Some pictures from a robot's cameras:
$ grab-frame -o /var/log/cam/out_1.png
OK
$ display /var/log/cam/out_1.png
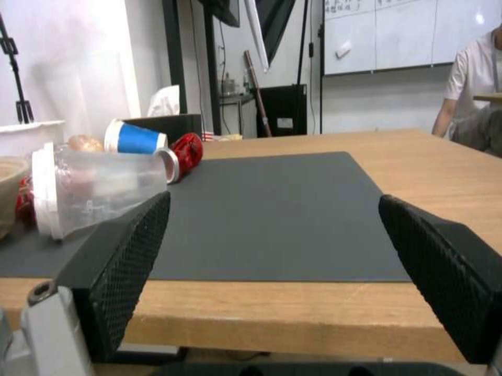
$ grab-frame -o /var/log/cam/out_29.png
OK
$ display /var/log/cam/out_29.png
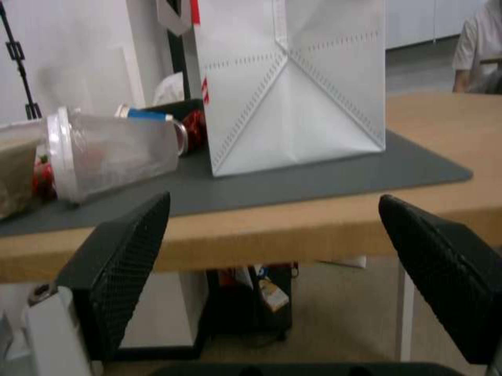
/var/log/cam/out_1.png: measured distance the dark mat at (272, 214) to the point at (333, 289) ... 12.9 centimetres
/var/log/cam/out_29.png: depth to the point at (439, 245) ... 8.2 centimetres
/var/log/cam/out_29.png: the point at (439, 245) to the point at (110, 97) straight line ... 93.6 centimetres
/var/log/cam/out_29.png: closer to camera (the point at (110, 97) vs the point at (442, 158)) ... the point at (442, 158)
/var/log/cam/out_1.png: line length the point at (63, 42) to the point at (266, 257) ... 96.3 centimetres
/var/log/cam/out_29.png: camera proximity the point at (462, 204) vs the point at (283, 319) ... the point at (462, 204)
